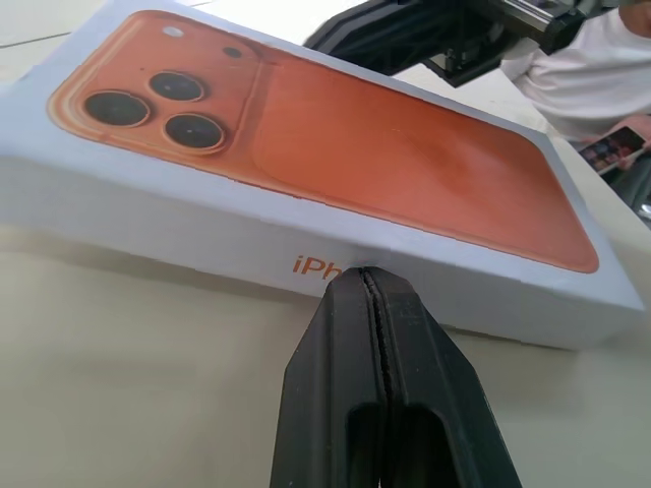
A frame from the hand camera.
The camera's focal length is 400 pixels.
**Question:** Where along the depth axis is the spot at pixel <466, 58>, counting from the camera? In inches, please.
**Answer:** The camera is 6.8 inches from the spot at pixel <466, 58>.

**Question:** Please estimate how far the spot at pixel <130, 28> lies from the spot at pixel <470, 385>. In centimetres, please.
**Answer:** I'd say 13.4 centimetres.

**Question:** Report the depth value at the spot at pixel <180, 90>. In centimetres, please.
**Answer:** 10.9 centimetres from the camera.

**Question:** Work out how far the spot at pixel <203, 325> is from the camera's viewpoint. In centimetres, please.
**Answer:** Somewhere near 10.9 centimetres.

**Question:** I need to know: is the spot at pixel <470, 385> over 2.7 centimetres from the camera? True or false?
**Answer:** True.

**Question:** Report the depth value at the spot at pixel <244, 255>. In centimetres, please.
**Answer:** That's 9.5 centimetres.

